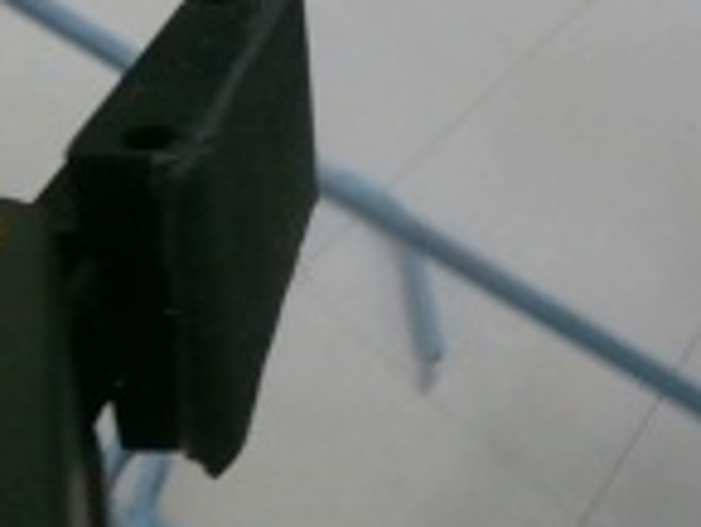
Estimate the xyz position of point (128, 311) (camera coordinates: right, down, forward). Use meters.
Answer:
(-0.017, 0.004, 0.088)

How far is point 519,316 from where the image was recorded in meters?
0.279

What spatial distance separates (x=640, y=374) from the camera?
277 mm

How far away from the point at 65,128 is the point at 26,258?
208 millimetres

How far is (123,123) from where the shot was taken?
87mm

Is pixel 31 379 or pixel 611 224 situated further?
pixel 611 224

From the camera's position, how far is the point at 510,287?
11.15 inches

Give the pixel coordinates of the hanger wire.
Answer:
[524,287]

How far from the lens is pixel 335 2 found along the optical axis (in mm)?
324

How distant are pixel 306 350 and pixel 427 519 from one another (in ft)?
0.160

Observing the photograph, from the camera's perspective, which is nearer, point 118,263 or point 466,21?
point 118,263

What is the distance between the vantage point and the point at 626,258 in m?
0.298

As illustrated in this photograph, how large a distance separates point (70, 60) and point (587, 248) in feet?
0.491

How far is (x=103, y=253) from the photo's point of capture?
8.6 centimetres

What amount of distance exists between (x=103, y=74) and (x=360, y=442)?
4.71 inches

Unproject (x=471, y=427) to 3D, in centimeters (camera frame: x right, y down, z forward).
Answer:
(3.0, 3.9, 25.9)

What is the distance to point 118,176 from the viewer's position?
3.24 inches
